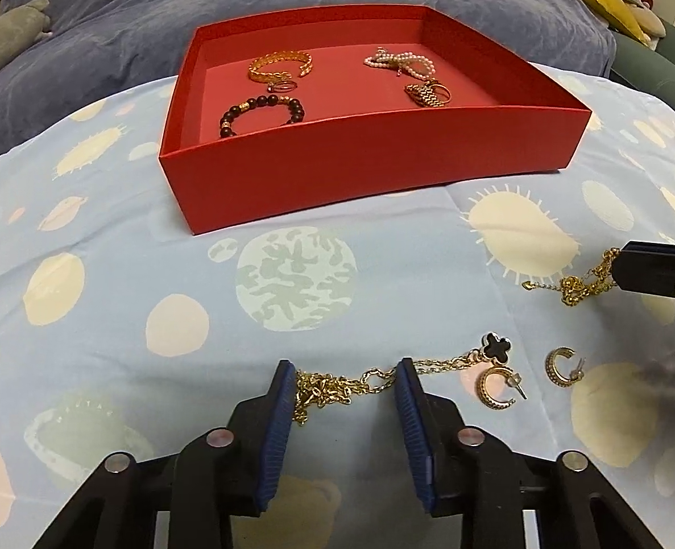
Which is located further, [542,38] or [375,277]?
[542,38]

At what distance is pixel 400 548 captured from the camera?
0.089 metres

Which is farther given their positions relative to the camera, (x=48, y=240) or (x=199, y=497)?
(x=48, y=240)

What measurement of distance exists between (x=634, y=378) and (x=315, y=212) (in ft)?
0.589

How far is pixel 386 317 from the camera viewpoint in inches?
5.52

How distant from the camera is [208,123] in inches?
8.91

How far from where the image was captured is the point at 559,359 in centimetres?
12.8

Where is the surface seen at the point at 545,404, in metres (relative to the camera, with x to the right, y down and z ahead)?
(0.083, 0.052, 0.117)

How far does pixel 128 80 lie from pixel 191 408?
751 millimetres

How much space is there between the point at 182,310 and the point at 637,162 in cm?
37.3

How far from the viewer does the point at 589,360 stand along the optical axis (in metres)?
0.126

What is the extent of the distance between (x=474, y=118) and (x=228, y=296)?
0.461ft

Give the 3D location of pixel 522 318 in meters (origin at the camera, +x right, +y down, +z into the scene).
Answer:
(0.082, 0.019, 0.140)

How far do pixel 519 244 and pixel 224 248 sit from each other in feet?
0.473

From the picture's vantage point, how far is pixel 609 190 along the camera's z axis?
0.651 feet

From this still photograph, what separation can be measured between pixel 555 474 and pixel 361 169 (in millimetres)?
145

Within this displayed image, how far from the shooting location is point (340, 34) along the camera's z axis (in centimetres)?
30.2

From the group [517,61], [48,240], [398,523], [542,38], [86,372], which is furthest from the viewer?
[542,38]

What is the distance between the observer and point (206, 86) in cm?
26.8

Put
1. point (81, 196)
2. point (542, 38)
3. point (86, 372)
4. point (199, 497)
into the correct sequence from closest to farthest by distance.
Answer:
point (199, 497)
point (86, 372)
point (81, 196)
point (542, 38)

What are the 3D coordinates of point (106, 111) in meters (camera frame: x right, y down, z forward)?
(-0.218, -0.155, 0.254)

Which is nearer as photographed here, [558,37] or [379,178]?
[379,178]

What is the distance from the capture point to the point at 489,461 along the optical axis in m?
0.064
